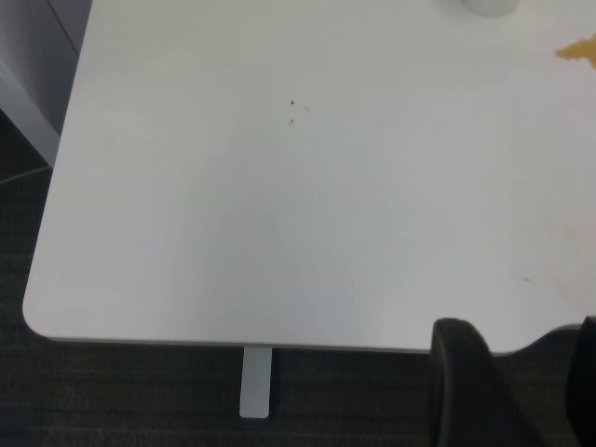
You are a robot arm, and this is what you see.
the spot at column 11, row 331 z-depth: 137.5 centimetres
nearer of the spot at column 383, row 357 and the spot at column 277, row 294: the spot at column 277, row 294
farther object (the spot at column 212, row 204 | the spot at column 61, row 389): the spot at column 61, row 389
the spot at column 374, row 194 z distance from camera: 52.2 centimetres
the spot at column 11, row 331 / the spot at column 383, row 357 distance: 88.4 centimetres
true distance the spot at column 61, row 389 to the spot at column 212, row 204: 100.2 centimetres
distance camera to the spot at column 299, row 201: 52.0 centimetres
